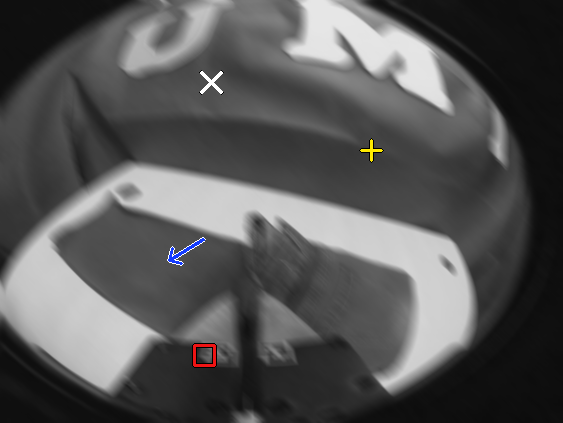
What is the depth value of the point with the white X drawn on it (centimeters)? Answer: 24.1 cm
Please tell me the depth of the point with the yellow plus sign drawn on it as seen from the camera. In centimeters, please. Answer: 30.9 cm
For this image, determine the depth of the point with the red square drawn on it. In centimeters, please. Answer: 5.0 cm
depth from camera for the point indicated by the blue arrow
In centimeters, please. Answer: 21.5 cm
